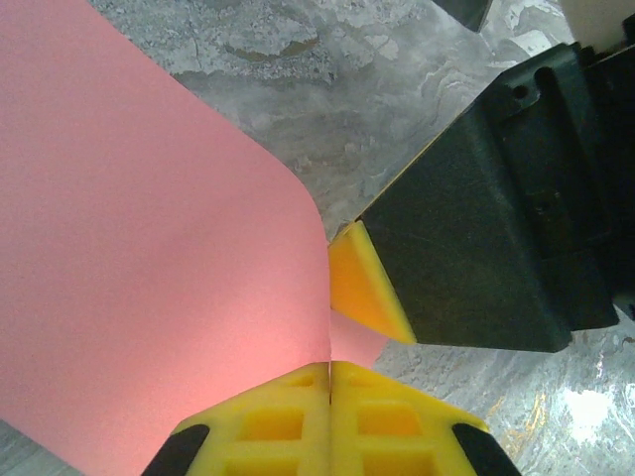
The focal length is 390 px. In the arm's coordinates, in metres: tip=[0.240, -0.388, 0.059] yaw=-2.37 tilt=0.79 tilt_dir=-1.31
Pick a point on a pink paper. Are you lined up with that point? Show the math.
Pink paper: pixel (164, 270)
Going straight down, the gripper lands at: (275, 369)
Error right in the picture ≈ -0.036 m
Error up in the picture ≈ 0.031 m
Picture right, in the arm's axes = (cos(yaw), sin(yaw)) = (cos(-2.37), sin(-2.37)) = (-0.717, -0.697)
Picture up, in the arm's axes = (-sin(yaw), cos(yaw)) = (0.697, -0.717)
Move = error right × picture right + error up × picture up = -0.036 × (-0.717, -0.697) + 0.031 × (0.697, -0.717) = (0.047, 0.003) m
Target = tip + move = (0.240, -0.388) + (0.047, 0.003) = (0.287, -0.385) m
Length of the move = √(0.047² + 0.003²) = 0.047 m
Lined up (within 0.02 m)? 0.047 ≥ 0.02, so no
